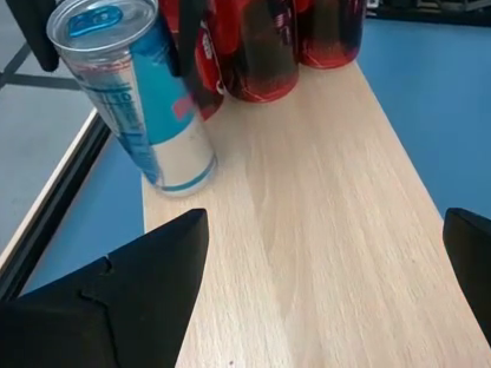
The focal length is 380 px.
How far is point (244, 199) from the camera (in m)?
0.267
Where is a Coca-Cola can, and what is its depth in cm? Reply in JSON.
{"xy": [253, 6], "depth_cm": 24.5}
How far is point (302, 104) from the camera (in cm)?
31.5
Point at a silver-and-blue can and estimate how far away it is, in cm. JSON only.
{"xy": [107, 32], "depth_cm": 17.5}
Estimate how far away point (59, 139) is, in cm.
153.9
